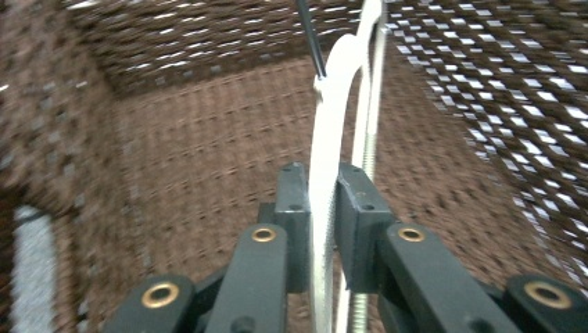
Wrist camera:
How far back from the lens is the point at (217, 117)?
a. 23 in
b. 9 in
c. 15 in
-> b
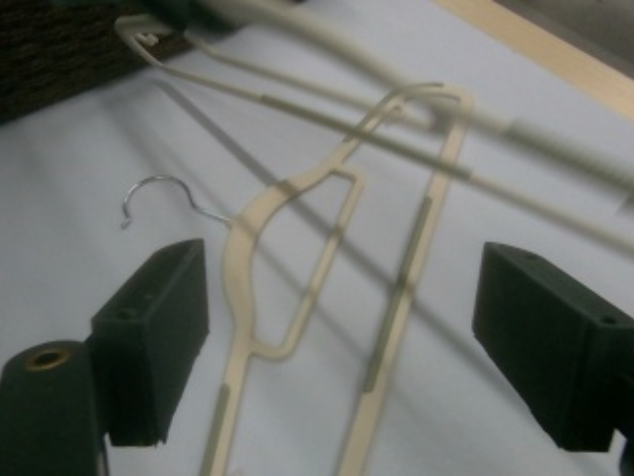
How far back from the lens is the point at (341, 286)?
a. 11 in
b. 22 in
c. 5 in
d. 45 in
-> a
